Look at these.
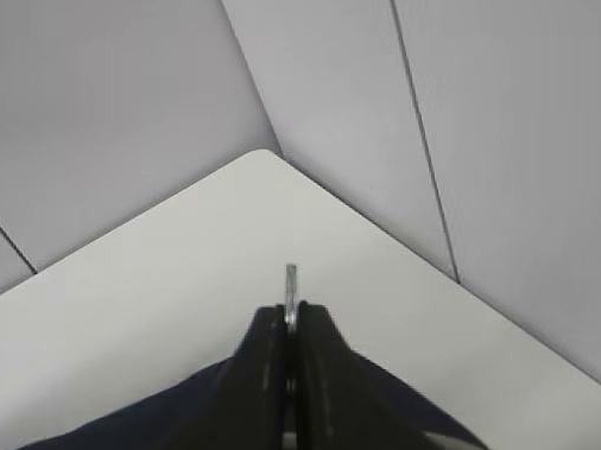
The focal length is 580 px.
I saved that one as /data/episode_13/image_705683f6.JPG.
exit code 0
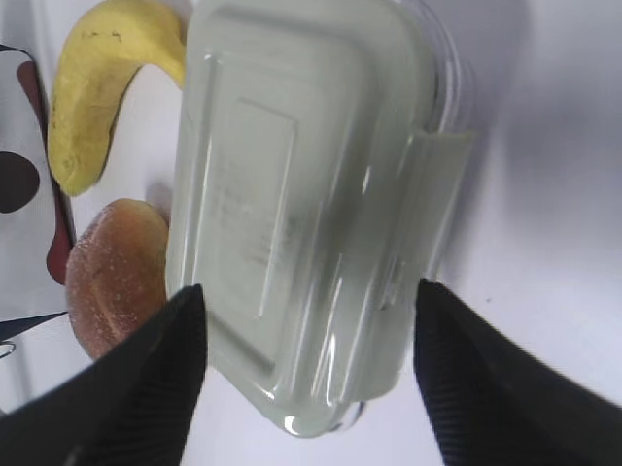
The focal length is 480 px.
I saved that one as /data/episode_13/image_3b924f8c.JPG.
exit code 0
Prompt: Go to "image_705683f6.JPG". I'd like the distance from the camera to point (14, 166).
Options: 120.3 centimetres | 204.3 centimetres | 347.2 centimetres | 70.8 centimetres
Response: 70.8 centimetres

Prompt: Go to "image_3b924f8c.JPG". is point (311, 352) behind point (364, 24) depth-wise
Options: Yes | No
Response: Yes

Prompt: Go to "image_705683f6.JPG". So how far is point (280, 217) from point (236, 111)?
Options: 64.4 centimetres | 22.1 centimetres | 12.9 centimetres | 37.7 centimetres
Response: 22.1 centimetres

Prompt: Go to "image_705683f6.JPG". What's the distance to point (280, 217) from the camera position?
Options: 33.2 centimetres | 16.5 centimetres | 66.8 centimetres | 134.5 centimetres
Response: 66.8 centimetres

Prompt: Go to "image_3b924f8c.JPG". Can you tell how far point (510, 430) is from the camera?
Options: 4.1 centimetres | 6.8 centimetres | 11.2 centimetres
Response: 6.8 centimetres

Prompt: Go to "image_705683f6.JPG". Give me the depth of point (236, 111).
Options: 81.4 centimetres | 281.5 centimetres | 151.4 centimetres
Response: 81.4 centimetres

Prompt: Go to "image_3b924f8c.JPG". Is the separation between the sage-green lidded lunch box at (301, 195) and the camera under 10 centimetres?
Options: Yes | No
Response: No

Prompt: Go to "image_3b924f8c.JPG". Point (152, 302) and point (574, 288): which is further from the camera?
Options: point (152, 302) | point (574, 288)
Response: point (152, 302)

